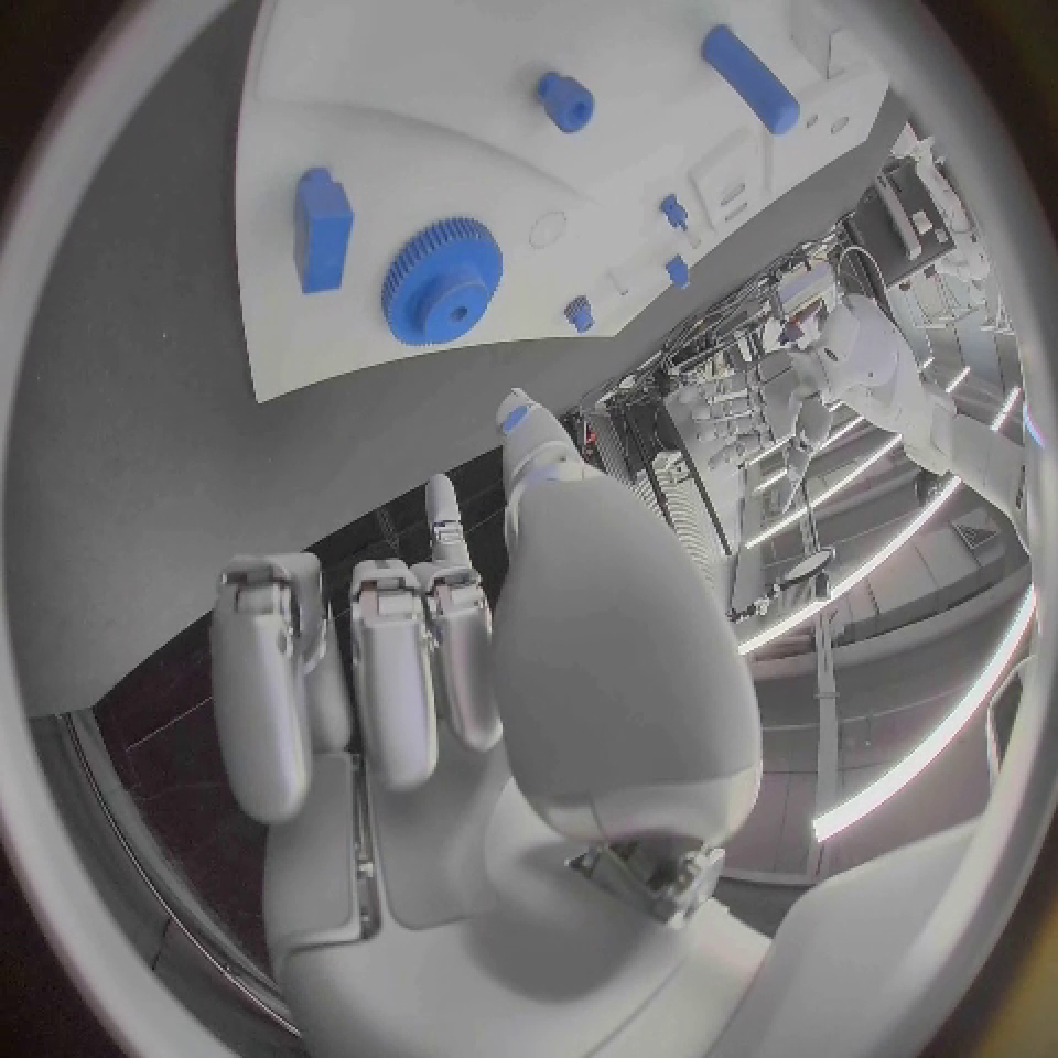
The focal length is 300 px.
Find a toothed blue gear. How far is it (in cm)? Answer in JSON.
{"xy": [446, 276], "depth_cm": 10.7}
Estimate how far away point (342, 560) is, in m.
0.67
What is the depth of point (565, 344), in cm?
30.8
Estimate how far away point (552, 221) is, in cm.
12.4
